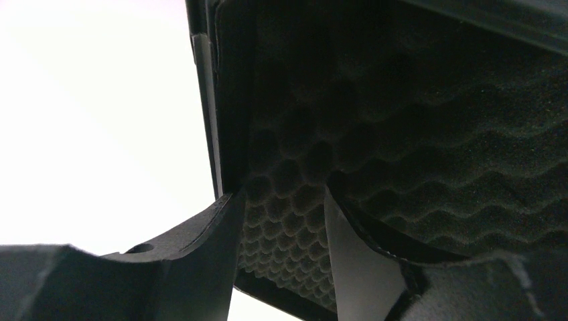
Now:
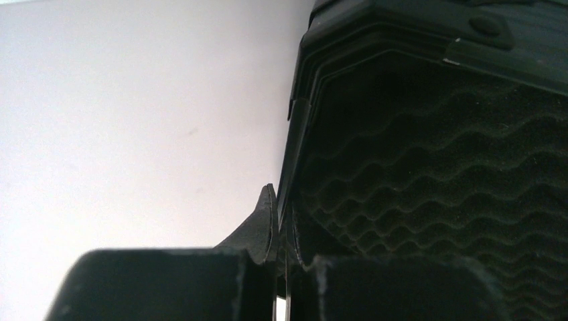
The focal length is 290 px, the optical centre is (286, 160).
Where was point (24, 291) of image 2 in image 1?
out of view
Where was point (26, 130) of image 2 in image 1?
out of view
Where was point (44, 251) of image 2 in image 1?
out of view
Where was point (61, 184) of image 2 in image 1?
out of view
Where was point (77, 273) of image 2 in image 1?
on the gripper
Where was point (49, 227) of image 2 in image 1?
out of view
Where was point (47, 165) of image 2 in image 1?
out of view
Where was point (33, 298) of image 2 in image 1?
out of view
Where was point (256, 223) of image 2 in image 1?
on the gripper
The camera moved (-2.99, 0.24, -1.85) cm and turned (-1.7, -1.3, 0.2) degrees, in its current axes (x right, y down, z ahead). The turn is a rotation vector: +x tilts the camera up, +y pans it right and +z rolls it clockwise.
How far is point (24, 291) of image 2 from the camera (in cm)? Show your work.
Match in image 1: out of view, so can't triangulate
Depth by eye ≈ 29.6 cm
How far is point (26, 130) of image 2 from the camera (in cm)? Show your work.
Match in image 1: out of view, so can't triangulate
Depth by eye ≈ 24.1 cm
